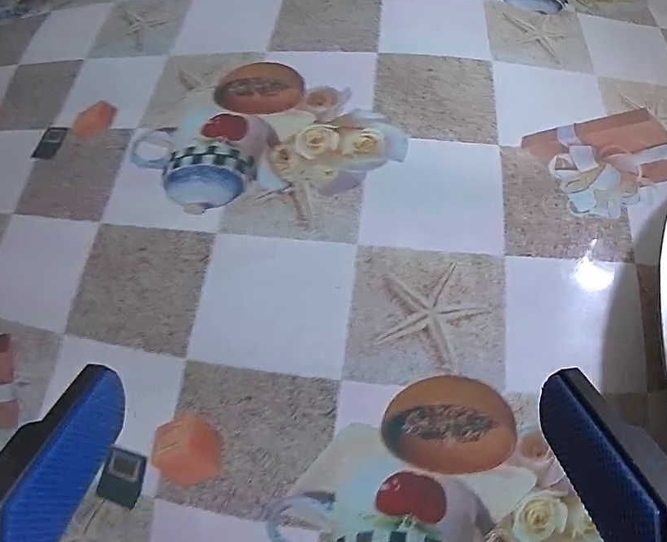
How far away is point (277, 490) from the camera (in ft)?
0.589

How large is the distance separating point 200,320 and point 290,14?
201mm

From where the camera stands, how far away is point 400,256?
8.56 inches

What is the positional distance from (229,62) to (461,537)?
10.71 inches

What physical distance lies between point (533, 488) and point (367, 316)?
9.8cm

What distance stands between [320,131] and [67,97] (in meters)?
0.173

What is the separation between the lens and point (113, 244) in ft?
0.760

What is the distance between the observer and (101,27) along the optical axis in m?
0.303

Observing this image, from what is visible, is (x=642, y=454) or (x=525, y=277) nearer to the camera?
(x=642, y=454)

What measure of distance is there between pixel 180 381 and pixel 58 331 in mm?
70

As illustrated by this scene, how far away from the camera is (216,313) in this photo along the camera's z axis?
213 millimetres

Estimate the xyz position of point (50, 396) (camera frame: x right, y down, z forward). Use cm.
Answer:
(-12.9, 6.1, 20.0)

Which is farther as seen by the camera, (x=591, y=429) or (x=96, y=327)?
(x=96, y=327)

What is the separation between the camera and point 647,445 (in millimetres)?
75

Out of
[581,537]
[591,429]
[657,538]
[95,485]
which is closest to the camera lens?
[657,538]

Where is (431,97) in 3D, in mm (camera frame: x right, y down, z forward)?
(53, -92, 253)

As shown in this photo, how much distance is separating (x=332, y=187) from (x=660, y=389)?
0.177 m

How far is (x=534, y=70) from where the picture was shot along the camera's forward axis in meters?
0.255

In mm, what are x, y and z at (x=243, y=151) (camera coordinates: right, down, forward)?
(-46, -60, 246)

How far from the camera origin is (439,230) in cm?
22.1

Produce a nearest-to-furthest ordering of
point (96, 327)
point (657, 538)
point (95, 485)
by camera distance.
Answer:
point (657, 538) → point (95, 485) → point (96, 327)

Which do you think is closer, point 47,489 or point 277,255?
point 47,489

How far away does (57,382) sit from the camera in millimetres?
203
